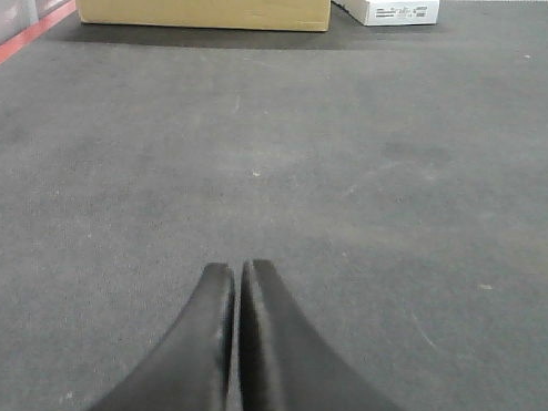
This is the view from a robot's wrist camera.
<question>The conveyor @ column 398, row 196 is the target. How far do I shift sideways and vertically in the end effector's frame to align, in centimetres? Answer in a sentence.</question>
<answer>The sideways and vertical offset from the gripper's axis to the conveyor @ column 398, row 196 is 14.1 centimetres to the right and 13.1 centimetres down.</answer>
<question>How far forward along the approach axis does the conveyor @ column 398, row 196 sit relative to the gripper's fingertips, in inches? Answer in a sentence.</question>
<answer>Projected onto the approach axis, the distance from the fingertips to the conveyor @ column 398, row 196 comes to 12.8 inches.</answer>
